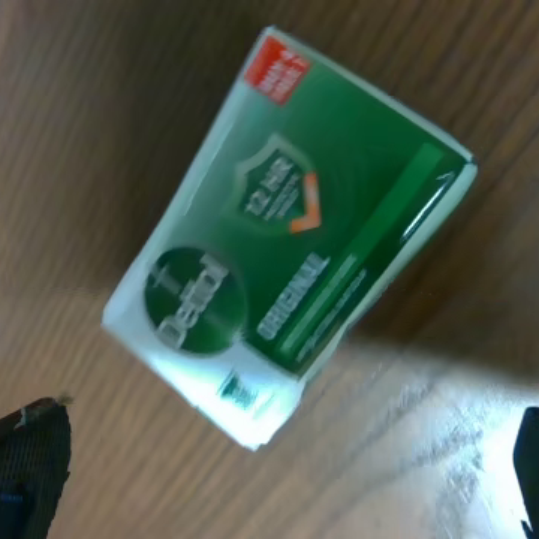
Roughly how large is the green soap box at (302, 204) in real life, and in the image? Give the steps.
Real size ~ 8.7 cm
Endpoints: (178, 391), (379, 89)
Size in the image = sqrt((379 - 178)**2 + (391 - 89)**2) = 363 px
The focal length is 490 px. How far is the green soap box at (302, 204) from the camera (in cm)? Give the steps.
Distance = focal length * real size / size in the image = 490 * 8.7 / 363 = 11.7 cm
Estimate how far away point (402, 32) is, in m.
0.120
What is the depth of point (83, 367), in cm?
16.6
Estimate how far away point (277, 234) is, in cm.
11.1
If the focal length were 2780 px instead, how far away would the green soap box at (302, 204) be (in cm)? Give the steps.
Distance = focal length * real size / size in the image = 2780 * 8.7 / 363 = 66.6 cm
